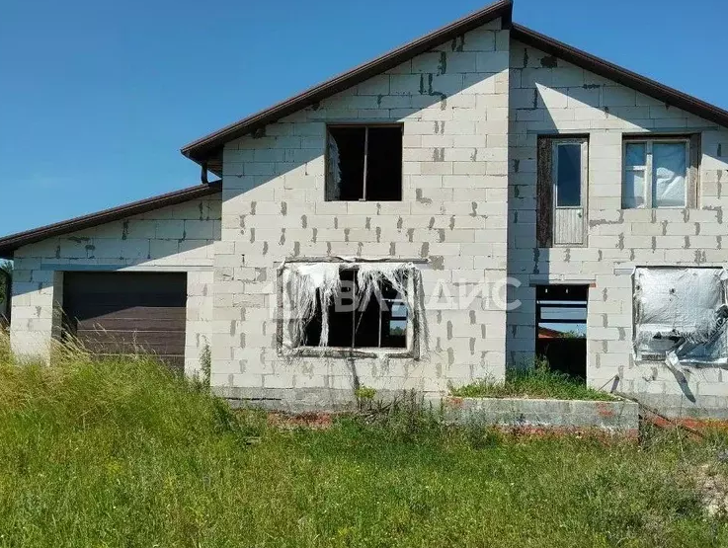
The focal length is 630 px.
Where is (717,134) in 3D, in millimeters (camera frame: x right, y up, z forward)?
(5892, 2320, 10236)

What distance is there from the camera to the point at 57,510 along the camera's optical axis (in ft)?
16.9

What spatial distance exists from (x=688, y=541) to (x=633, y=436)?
4.24m

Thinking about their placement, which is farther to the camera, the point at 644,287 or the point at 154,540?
the point at 644,287

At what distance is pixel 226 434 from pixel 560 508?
4.83m

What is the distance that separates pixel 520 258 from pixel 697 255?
2.90 meters

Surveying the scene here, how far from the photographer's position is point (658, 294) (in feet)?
33.3

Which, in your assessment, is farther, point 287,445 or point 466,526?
point 287,445

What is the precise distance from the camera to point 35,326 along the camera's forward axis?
11933 millimetres

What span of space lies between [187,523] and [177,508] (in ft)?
1.19

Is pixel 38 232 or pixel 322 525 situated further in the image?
pixel 38 232

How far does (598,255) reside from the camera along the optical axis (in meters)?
10.4

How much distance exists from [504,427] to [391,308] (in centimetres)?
301

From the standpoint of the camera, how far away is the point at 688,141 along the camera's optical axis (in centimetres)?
1050

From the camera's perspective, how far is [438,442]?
8.54m

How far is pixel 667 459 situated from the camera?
7167 millimetres

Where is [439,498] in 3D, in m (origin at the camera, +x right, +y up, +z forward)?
(0.69, -2.07, 5.69)

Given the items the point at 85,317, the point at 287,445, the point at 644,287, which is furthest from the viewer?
the point at 85,317

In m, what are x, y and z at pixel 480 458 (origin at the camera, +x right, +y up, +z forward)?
(1.45, -2.30, 7.66)

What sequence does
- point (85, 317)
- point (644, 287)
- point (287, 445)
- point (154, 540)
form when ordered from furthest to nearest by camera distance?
1. point (85, 317)
2. point (644, 287)
3. point (287, 445)
4. point (154, 540)

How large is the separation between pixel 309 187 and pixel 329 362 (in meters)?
2.93

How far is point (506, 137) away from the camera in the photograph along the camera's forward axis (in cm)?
1012

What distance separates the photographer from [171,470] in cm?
652
